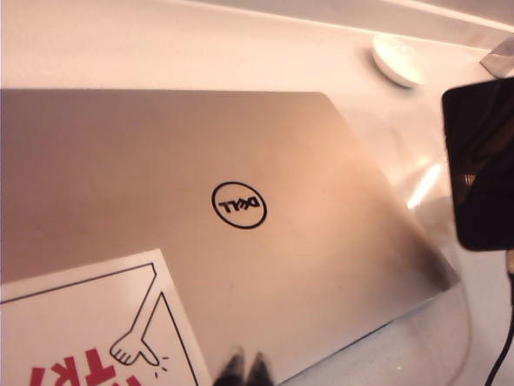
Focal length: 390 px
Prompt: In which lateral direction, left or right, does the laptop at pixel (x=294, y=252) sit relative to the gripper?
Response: right

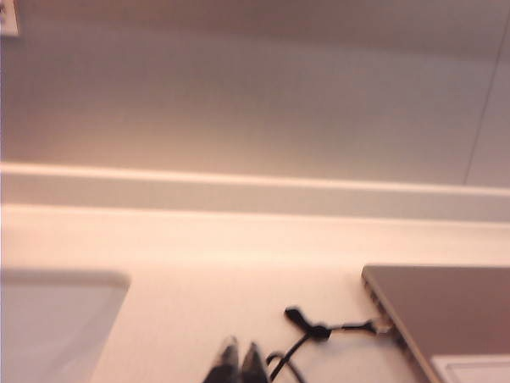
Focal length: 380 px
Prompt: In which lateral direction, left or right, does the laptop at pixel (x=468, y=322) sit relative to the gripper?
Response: right

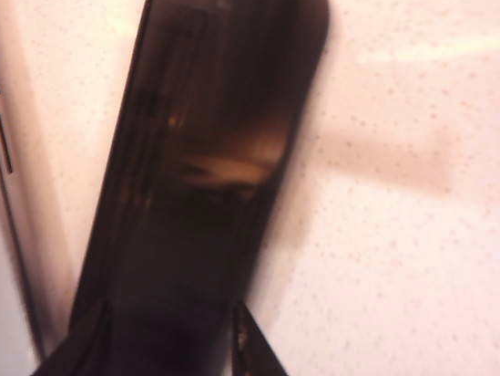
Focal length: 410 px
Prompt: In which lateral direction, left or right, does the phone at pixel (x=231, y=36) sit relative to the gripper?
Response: right

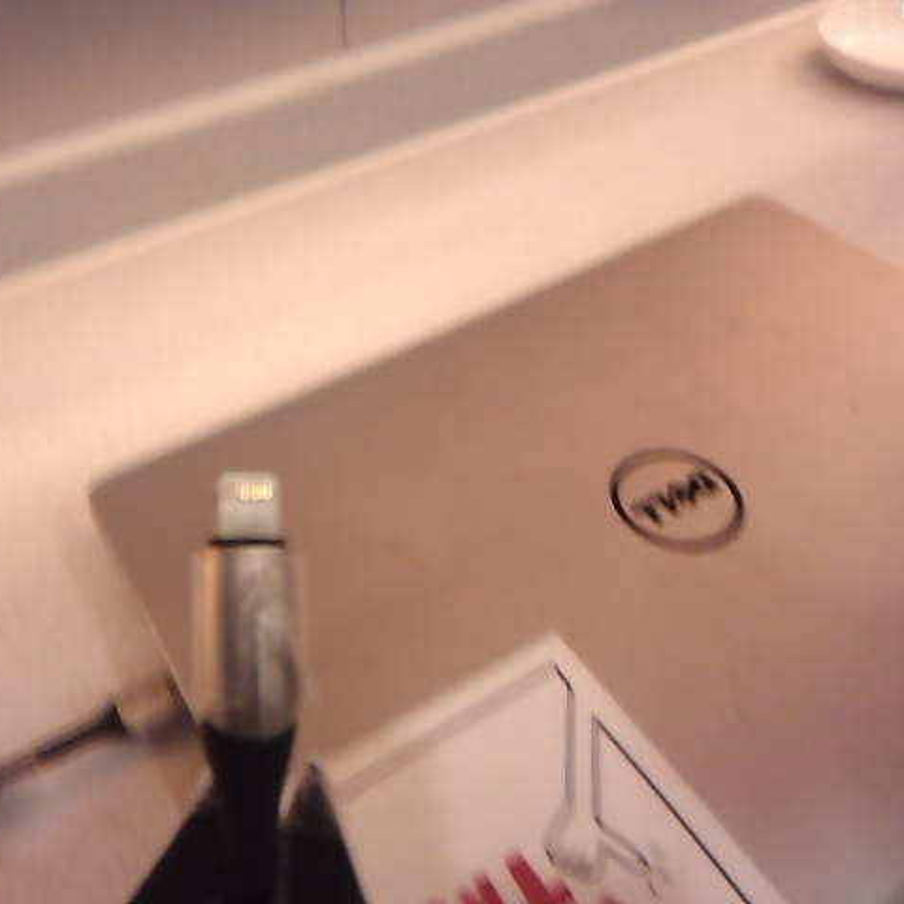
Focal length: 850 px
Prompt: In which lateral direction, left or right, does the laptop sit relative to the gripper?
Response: right

